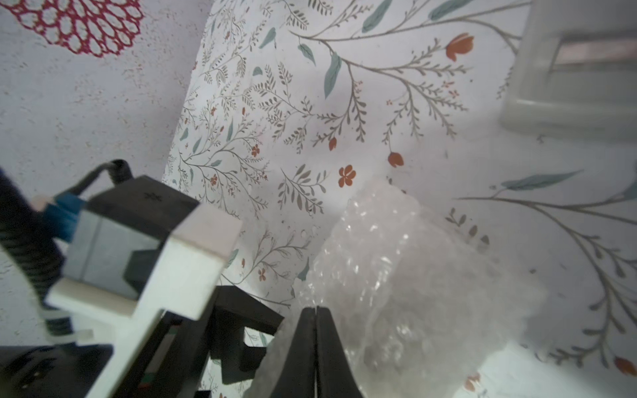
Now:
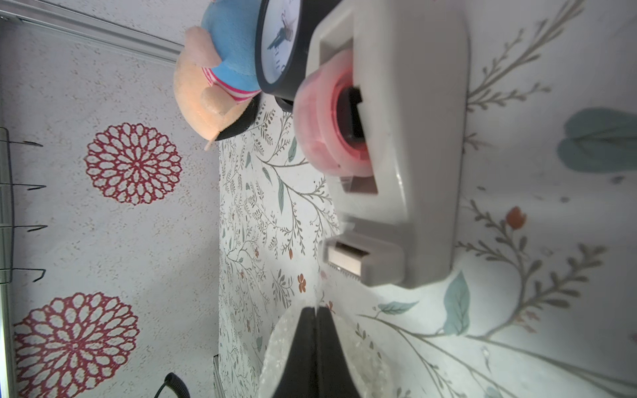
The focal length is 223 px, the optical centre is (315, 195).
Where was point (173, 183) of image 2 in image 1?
[122, 45]
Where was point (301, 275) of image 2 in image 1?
[347, 166]
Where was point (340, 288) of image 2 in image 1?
[428, 172]
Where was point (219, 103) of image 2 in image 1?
out of view
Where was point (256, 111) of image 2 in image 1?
out of view
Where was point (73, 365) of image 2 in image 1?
out of view
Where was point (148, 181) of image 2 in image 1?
[82, 21]
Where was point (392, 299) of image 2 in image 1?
[534, 173]
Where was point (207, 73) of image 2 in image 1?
out of view
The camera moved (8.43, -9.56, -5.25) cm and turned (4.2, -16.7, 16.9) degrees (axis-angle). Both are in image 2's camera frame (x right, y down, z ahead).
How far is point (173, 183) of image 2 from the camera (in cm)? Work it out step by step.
Match in image 1: (122, 45)
Lens distortion: small, but non-square pixels can throw off triangulation
Depth ≈ 54.4 cm
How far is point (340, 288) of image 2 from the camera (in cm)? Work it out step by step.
Match in image 1: (428, 172)
Lens distortion: small
Corrected for the turn = (428, 172) rotated by (-4.2, 16.7, -16.9) degrees = (511, 136)
Disparity in x = 511 - 340 = 171 px
Pixels from centre = 511 - 315 = 196 px
Depth = (focal length · move right - pixels from centre · move ahead) / disparity = (223 · 8.43 - 196 · (-5.25)) / 171 = (1879.89 - (-1029)) / 171 = 2908.89 / 171 = 17.0 cm
